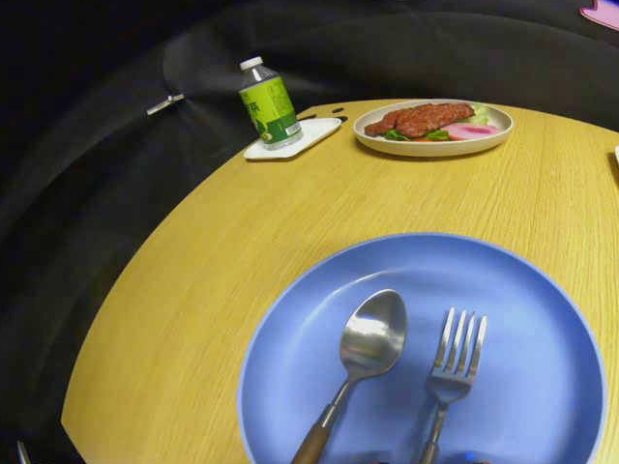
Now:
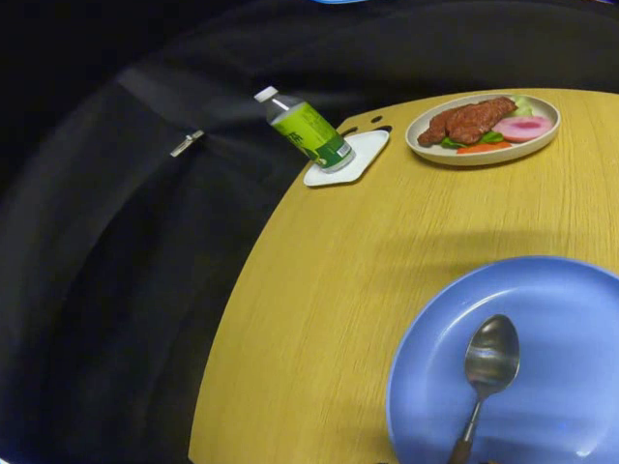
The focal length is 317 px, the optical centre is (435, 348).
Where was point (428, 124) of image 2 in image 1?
[382, 117]
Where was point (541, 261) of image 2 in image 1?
[449, 239]
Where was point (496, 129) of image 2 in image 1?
[445, 128]
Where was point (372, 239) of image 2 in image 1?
[284, 210]
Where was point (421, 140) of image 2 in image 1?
[367, 129]
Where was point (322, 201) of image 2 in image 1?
[252, 174]
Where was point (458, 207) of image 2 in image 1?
[380, 190]
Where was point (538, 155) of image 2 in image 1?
[477, 156]
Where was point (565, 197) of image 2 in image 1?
[492, 196]
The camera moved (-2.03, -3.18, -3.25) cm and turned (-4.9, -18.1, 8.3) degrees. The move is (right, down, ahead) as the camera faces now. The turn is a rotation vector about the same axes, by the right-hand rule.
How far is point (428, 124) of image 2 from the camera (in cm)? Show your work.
In image 1: (382, 117)
Lens distortion: too large to triangulate
Estimated depth ≈ 36.0 cm
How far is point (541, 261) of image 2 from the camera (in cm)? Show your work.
In image 1: (449, 239)
Lens distortion: too large to triangulate
Estimated depth ≈ 21.3 cm
